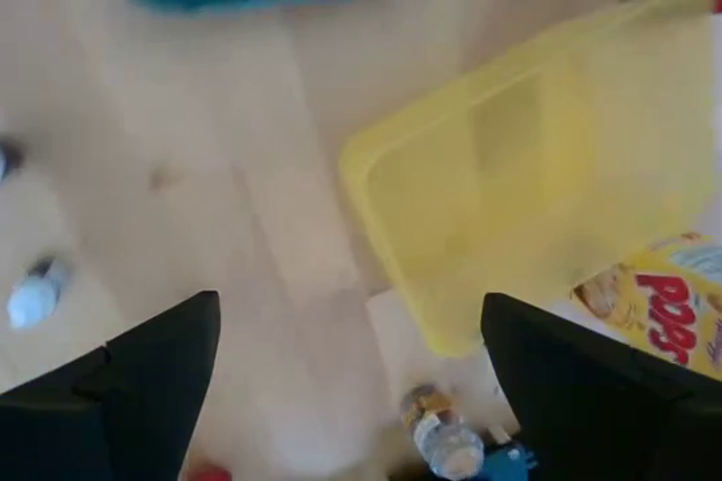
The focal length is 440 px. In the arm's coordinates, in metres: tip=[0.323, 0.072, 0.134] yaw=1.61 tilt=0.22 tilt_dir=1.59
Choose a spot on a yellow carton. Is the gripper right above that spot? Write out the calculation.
Yellow carton: at (669, 295)
Going straight down, the gripper lands at: (276, 179)
Error right in the picture ≈ 0.220 m
Error up in the picture ≈ -0.066 m
Picture right, in the arm's axes = (cos(yaw), sin(yaw)) = (cos(1.61), sin(1.61)) = (-0.039, 0.999)
Picture up, in the arm's axes = (-sin(yaw), cos(yaw)) = (-0.999, -0.039)
Move = error right × picture right + error up × picture up = 0.220 × (-0.039, 0.999) + (-0.066) × (-0.999, -0.039) = (0.057, 0.222) m
Goal = tip + move = (0.323, 0.072) + (0.057, 0.222) = (0.380, 0.294) m
Length of the move = √(0.057² + 0.222²) = 0.229 m
Lined up (within 0.02 m)? 0.229 ≥ 0.02, so no
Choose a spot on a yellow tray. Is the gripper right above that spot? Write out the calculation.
Yellow tray: at (520, 181)
Going straight down, the gripper lands at: (276, 179)
Error right in the picture ≈ 0.164 m
Error up in the picture ≈ -0.010 m
Picture right, in the arm's axes = (cos(yaw), sin(yaw)) = (cos(1.61), sin(1.61)) = (-0.039, 0.999)
Picture up, in the arm's axes = (-sin(yaw), cos(yaw)) = (-0.999, -0.039)
Move = error right × picture right + error up × picture up = 0.164 × (-0.039, 0.999) + (-0.010) × (-0.999, -0.039) = (0.004, 0.164) m
Goal = tip + move = (0.323, 0.072) + (0.004, 0.164) = (0.327, 0.236) m
Length of the move = √(0.004² + 0.164²) = 0.164 m
Lined up (within 0.02 m)? 0.164 ≥ 0.02, so no
